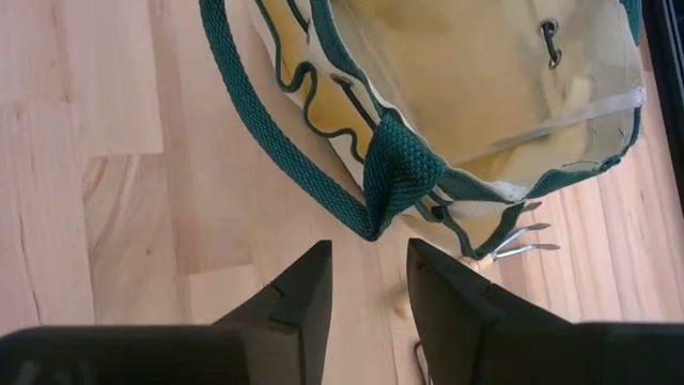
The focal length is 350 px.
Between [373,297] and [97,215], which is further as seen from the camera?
[373,297]

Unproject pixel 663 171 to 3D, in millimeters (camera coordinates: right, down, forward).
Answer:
(365, -26, 387)

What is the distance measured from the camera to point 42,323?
0.186 meters

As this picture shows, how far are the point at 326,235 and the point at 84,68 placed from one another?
0.182 meters

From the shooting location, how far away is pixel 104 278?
198mm

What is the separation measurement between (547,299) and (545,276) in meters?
0.021

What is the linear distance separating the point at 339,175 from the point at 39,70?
191 mm

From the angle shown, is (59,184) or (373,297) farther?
(373,297)

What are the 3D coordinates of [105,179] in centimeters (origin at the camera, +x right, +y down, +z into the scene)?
(-13.9, -0.9, 20.4)

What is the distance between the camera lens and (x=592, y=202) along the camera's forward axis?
1.128ft

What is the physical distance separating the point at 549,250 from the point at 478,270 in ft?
0.293

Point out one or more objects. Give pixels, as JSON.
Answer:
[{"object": "green strap", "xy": [322, 186]}]

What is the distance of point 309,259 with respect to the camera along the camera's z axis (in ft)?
0.285

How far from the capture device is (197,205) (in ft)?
0.720

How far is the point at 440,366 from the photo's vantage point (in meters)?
0.081

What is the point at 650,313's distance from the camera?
0.355 metres

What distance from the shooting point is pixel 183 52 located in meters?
0.227

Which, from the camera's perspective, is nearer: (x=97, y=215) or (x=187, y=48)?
(x=97, y=215)
